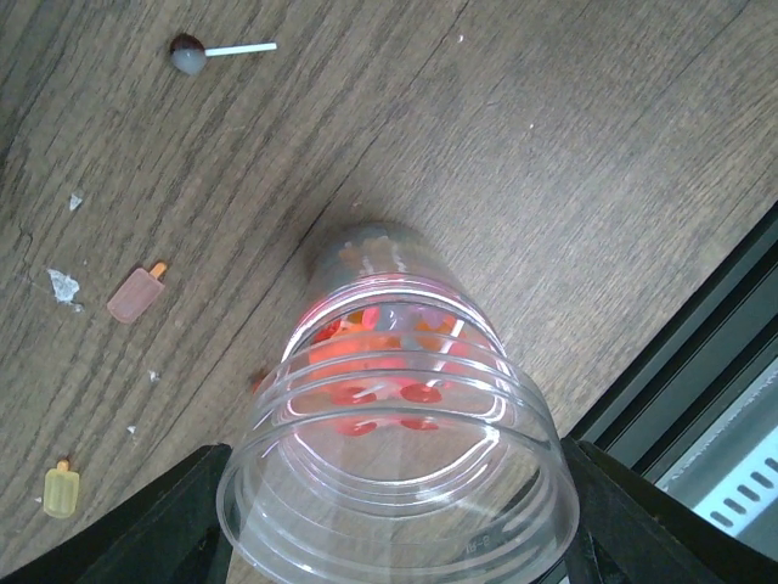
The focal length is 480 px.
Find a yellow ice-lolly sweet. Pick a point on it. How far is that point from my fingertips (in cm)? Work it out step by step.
Where the fingertips would meet: pixel (397, 469), depth ≈ 9.5 cm
Yellow ice-lolly sweet: pixel (61, 486), depth ≈ 24.9 cm
Forward = object depth - fingertip depth = 24.9 - 9.5 = 15.4 cm
Right of the fingertips ≈ -17.7 cm
Down from the fingertips ≈ 6.6 cm
Distance = √(forward² + right² + down²) = √(15.4² + (-17.7)² + 6.6²) = 24.4 cm
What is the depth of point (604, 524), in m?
0.074
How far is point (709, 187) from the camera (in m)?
0.229
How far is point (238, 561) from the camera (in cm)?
27.4
